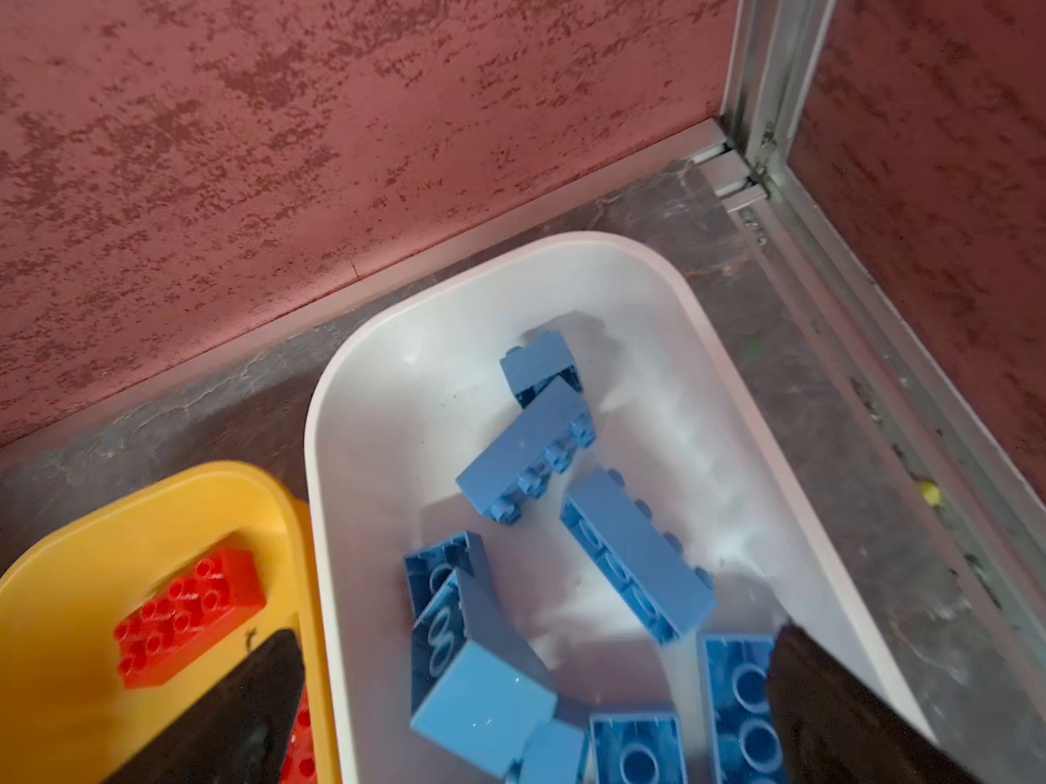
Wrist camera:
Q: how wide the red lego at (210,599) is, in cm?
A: Approximately 3.4 centimeters.
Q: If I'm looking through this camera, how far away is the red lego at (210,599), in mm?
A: Approximately 229 millimeters.
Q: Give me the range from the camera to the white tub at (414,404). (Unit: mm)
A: Approximately 245 millimeters.
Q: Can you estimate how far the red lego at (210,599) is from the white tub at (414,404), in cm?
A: Approximately 12.9 centimeters.
